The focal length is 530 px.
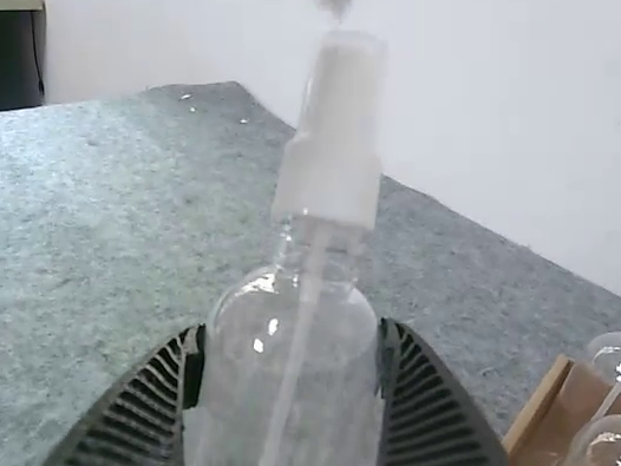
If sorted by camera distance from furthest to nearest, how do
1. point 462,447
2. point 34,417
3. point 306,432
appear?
point 34,417, point 306,432, point 462,447

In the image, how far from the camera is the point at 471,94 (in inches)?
22.63

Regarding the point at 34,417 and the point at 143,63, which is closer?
the point at 34,417

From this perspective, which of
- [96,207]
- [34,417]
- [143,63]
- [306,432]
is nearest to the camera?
[306,432]

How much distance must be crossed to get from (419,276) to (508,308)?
80 millimetres

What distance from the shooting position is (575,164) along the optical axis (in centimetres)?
52.6

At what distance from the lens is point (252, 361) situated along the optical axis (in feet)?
0.39

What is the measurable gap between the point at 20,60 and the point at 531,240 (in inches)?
44.98

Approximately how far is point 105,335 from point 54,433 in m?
0.07

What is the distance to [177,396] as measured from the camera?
0.338ft

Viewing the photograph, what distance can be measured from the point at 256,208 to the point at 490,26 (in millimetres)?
306

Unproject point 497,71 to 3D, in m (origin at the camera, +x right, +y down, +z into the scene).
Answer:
(0.194, -0.167, 0.551)

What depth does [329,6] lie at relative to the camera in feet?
2.15

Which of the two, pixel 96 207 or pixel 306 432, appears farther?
pixel 96 207

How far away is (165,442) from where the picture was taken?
90 mm

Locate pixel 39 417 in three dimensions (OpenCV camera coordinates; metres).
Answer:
(-0.143, 0.098, 0.284)

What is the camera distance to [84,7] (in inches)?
40.25

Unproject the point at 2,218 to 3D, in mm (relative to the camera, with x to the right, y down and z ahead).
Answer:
(-240, -11, 417)

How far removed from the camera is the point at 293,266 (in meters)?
0.12

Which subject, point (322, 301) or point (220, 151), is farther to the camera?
point (220, 151)

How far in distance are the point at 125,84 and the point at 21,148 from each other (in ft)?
1.80

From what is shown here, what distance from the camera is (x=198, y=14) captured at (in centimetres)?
82.3

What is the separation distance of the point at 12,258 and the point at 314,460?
33.6 cm
